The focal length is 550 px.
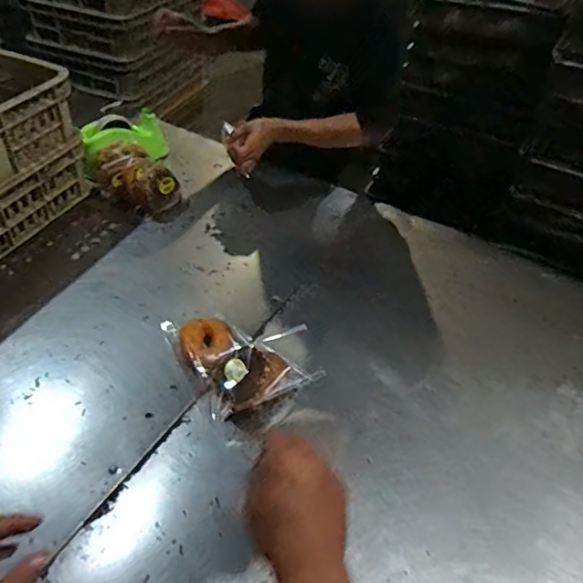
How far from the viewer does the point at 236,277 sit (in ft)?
3.390

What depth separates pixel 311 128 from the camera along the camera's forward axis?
115.6cm

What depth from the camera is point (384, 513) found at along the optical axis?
734 millimetres

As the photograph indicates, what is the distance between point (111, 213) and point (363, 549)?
805 millimetres

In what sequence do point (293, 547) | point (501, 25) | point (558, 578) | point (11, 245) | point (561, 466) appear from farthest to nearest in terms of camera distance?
point (501, 25) > point (11, 245) > point (561, 466) > point (558, 578) > point (293, 547)

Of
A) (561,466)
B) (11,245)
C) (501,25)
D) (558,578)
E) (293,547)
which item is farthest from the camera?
(501,25)

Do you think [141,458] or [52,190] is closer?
[141,458]

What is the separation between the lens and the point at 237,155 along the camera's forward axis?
1.119 metres

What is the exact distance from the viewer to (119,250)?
3.519 ft

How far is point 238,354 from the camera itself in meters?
0.818

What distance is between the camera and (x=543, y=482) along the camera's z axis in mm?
783

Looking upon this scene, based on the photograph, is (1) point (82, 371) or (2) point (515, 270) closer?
(1) point (82, 371)

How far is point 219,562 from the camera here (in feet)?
2.214

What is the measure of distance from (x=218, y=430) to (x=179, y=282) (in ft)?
1.040

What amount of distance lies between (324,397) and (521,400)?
31.6 cm

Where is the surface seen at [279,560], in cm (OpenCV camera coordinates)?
(-0.9, 19.6, 39.8)

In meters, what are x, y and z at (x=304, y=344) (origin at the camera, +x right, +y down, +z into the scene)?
(0.022, 0.086, 0.895)

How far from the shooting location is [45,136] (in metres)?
1.022

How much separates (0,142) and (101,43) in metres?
0.946

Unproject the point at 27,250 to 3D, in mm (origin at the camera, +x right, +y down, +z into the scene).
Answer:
(-518, -80, 1071)

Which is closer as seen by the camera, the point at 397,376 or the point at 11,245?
the point at 397,376

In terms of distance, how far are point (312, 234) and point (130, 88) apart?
107.5 centimetres

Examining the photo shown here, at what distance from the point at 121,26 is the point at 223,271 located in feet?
3.563
